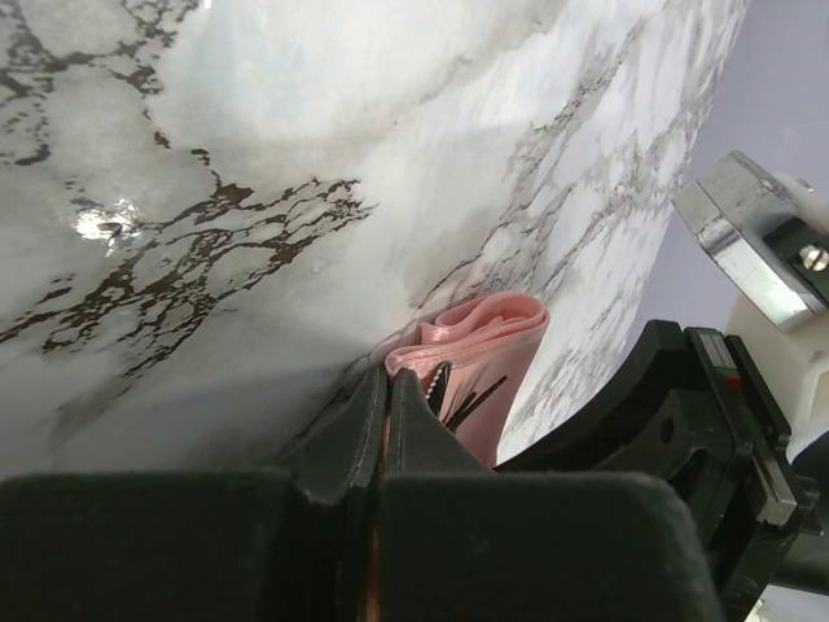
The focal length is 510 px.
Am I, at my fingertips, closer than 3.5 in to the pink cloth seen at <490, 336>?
yes
